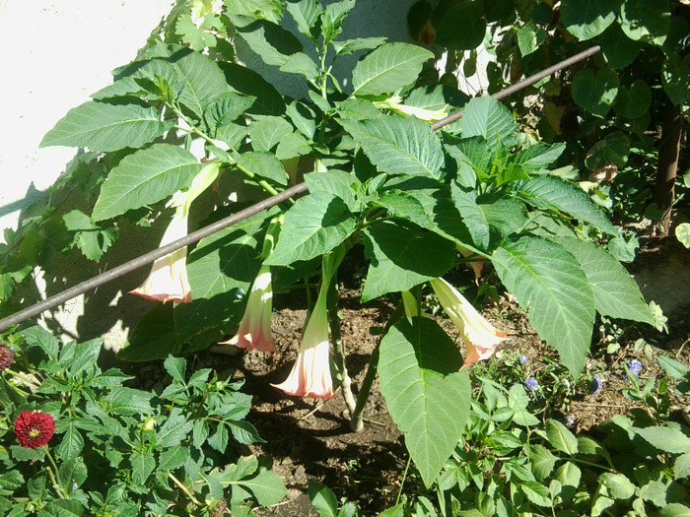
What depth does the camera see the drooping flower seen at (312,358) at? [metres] 1.66 meters
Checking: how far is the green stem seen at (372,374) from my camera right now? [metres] 1.85 meters
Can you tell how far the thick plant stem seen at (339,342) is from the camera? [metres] 1.93 meters
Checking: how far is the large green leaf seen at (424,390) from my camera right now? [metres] 1.58 meters
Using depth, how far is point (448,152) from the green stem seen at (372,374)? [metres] 0.52 meters
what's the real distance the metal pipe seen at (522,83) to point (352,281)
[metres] 0.84 meters
